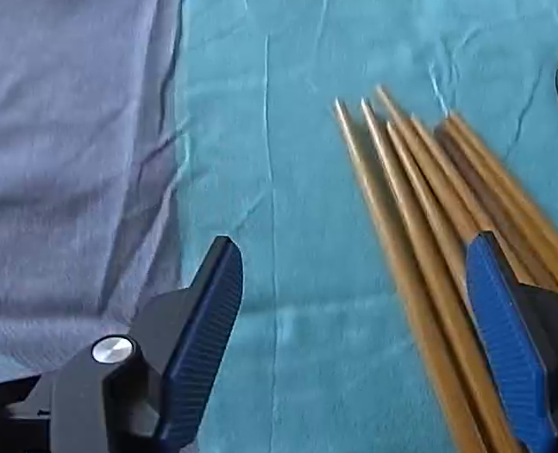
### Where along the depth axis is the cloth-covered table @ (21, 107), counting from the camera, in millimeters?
208

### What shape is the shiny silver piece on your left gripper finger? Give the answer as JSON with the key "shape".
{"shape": "round"}

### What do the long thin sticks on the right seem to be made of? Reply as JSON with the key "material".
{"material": "wood"}

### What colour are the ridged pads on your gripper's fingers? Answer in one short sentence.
The ridged pads are blue.

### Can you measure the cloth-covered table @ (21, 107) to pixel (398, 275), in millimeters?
169

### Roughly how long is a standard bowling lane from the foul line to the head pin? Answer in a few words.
About 18 metres (60 feet)

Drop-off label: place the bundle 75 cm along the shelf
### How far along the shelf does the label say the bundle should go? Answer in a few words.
75 cm

